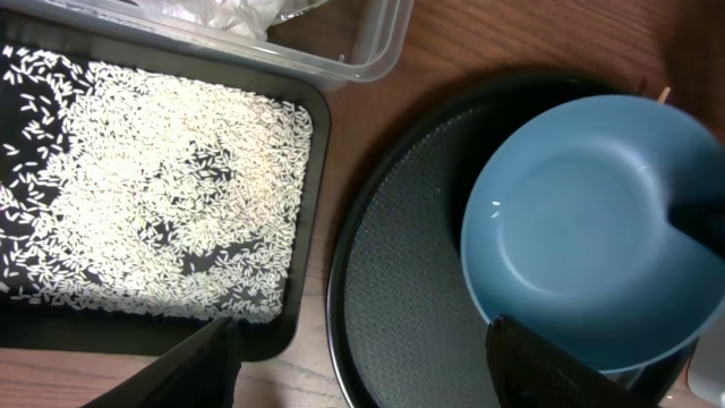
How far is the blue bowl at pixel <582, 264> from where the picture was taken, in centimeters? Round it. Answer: 31 centimetres.
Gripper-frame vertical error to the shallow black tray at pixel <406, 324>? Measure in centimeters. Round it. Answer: The gripper's vertical error to the shallow black tray at pixel <406, 324>, expressed in its own frame, is 15 centimetres down.
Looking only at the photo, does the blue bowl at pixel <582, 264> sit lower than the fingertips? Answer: No.
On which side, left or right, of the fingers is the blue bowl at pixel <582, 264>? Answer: Right, I think.
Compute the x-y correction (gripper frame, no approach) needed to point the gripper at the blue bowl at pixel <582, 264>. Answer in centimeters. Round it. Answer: The sideways and vertical offset from the gripper's axis to the blue bowl at pixel <582, 264> is 19 centimetres to the right and 11 centimetres down.
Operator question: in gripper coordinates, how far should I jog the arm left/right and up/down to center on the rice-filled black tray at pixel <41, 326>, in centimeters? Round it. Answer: The gripper should go 21 centimetres to the left and 10 centimetres down.
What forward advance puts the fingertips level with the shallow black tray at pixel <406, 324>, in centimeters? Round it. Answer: 16 centimetres forward.
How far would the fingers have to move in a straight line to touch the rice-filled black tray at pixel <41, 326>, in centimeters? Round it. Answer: Something like 26 centimetres.
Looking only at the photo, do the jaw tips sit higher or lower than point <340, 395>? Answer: The jaw tips are higher in the photo.
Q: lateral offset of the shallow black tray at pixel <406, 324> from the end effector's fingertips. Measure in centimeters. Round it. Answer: 3 centimetres to the right, approximately.
